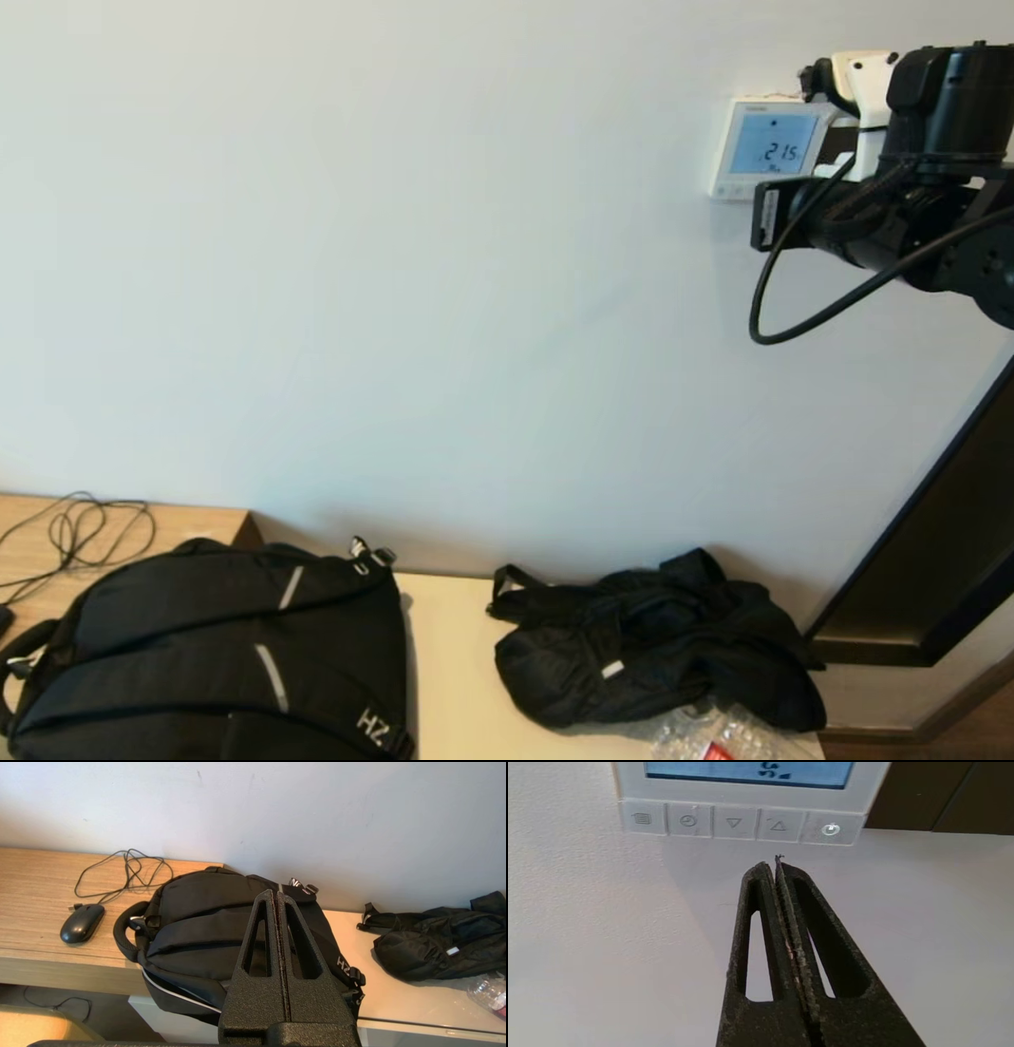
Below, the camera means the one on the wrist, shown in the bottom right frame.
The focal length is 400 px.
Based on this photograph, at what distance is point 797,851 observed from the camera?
179 mm

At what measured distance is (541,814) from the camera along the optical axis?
15.5cm

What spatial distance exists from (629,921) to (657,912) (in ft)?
0.062

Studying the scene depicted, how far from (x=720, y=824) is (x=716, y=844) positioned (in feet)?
0.105

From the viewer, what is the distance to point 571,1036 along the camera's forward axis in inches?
13.54

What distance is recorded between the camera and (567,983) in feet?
0.892

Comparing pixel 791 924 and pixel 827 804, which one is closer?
pixel 791 924

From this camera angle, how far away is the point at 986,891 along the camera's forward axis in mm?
209

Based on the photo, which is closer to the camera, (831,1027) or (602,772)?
(831,1027)

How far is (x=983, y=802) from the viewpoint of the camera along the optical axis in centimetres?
14.9

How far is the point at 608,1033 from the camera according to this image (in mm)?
342

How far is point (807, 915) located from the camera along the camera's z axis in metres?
0.116

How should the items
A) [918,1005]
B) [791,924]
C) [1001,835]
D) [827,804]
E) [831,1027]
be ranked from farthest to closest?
[918,1005], [1001,835], [827,804], [791,924], [831,1027]

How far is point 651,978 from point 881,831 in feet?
0.587

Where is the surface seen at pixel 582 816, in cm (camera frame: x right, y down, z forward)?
(-7.3, -3.6, 15.7)

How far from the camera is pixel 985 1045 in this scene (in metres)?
0.387

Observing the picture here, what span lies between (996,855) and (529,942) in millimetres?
253

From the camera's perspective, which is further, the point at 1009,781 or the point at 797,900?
the point at 1009,781

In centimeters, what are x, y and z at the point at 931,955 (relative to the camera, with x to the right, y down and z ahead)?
(10.3, 3.1, 25.8)

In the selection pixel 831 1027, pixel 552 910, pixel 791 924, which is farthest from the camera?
pixel 552 910

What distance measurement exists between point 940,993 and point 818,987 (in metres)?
0.247

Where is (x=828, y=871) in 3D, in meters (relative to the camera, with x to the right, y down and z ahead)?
(0.031, -0.016, 0.192)

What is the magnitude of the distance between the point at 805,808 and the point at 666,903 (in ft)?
0.330
